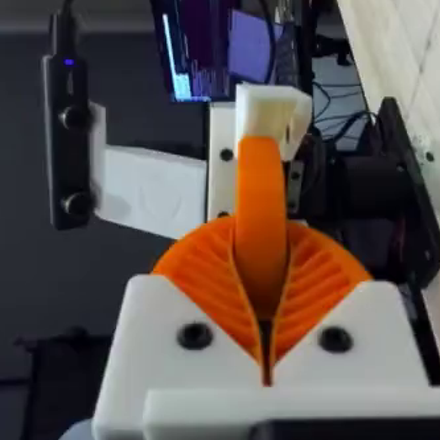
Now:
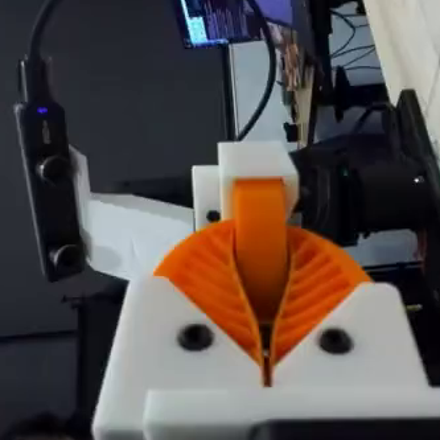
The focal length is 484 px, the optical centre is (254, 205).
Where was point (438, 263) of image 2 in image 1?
[415, 243]
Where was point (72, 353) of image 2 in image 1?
[20, 402]
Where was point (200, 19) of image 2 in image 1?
[186, 76]
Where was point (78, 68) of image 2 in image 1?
hidden
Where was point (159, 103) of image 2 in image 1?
hidden
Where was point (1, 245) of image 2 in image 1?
out of view
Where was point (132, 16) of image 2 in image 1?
[120, 71]
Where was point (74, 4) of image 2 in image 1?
hidden
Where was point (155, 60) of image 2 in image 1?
[138, 112]
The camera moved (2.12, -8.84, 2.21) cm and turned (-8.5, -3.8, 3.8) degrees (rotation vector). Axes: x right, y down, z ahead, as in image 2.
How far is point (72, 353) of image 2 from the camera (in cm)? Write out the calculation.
Same point in image 1: (20, 402)
Lens distortion: small
Corrected for the turn = (20, 402) rotated by (8.5, 3.8, -3.8) degrees = (79, 331)
Shift in y = 331 - 353 = -22 px
Pixels from centre = 331 - 205 = 126 px
Depth = (focal length · move down - pixels from centre · move ahead) / shift = (484 · (-8.84) - 126 · 2.21) / (-22) = (-4278.56 - 278.46) / (-22) = -4557.02 / (-22) = 207.1 cm
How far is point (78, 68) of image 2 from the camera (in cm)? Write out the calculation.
Same point in image 1: hidden, so can't triangulate
Depth by eye ≈ 263.0 cm
